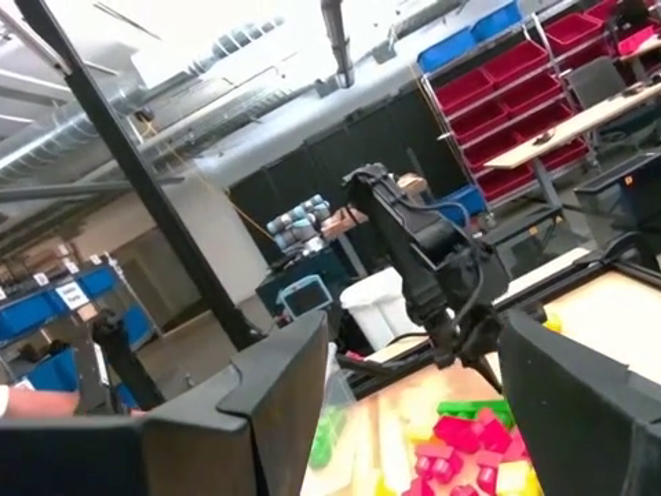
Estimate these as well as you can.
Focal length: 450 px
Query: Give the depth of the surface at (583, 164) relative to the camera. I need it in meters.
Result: 3.945
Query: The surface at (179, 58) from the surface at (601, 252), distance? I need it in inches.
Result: 154.9
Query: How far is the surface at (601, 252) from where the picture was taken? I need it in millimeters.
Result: 884
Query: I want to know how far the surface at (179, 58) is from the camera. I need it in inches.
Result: 155.3
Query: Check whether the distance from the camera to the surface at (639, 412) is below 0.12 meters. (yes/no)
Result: yes
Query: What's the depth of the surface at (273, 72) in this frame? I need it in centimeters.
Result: 491.7
